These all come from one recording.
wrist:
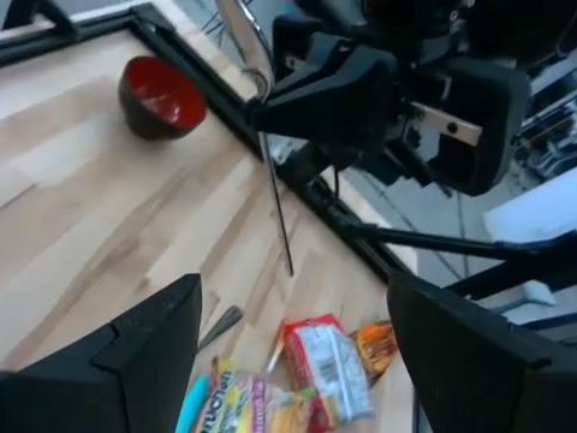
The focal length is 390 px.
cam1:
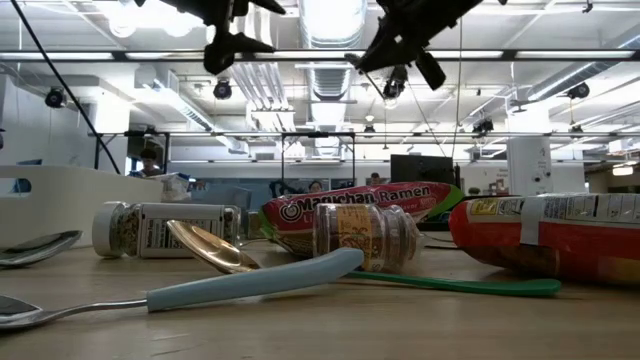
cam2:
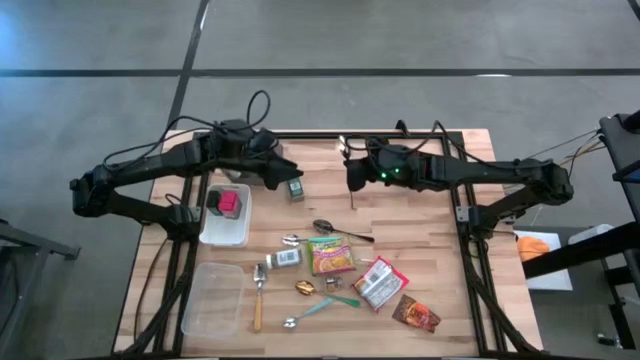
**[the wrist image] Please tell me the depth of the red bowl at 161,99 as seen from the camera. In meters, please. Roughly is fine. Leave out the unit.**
0.52

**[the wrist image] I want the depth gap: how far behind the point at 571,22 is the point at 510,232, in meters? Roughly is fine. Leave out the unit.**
3.98

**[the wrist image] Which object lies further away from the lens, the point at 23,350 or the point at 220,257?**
point at 220,257

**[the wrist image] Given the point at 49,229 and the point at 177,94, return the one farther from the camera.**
point at 177,94

